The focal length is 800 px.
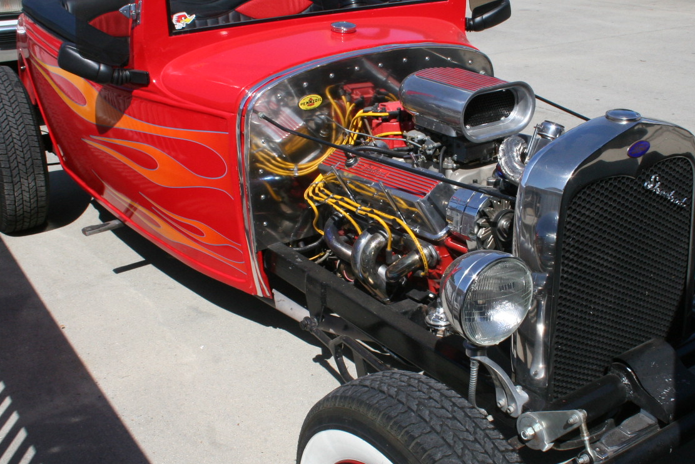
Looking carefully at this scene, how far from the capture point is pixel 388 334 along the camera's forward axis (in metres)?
2.44

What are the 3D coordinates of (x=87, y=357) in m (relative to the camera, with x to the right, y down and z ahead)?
(-1.04, 0.50, 3.30)

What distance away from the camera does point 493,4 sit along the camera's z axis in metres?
3.65

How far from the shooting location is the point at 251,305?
12.0 ft

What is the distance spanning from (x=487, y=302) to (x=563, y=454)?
92cm

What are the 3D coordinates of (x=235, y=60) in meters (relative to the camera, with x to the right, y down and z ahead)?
(-0.41, -0.64, 3.02)

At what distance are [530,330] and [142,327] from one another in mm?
2005

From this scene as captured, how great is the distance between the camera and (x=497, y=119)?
8.71 ft

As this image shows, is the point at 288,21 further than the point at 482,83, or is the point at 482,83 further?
the point at 288,21

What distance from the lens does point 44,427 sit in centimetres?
287

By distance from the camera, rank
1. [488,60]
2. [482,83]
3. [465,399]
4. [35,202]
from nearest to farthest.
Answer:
[465,399], [482,83], [488,60], [35,202]

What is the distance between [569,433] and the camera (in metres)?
2.26

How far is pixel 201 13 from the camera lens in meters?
3.72

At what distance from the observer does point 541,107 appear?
19.8ft

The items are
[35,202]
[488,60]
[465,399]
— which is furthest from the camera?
[35,202]

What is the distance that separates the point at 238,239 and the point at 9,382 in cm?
105

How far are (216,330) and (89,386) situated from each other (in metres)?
0.56

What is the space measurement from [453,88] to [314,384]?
1.22 m

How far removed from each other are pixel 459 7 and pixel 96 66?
5.32 feet

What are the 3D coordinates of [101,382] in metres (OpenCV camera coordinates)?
(-0.93, 0.57, 3.13)

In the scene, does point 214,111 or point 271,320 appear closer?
point 214,111

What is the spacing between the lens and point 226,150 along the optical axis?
2.84 meters

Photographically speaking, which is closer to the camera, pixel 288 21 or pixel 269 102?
pixel 269 102
